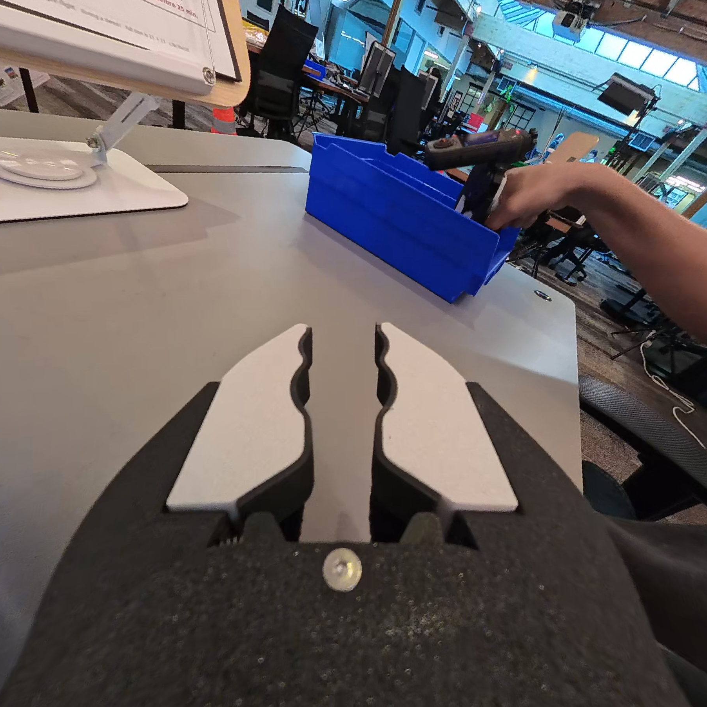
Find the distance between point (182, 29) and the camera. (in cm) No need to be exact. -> Depth: 27 cm.
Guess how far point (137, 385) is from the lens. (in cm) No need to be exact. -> Point (137, 385) sits about 19 cm away.
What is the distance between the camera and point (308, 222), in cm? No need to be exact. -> 46 cm or so.
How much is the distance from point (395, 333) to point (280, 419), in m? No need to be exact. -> That's roughly 0.06 m.
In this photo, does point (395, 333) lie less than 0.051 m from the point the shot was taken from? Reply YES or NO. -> NO
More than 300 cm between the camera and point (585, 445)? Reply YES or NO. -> NO
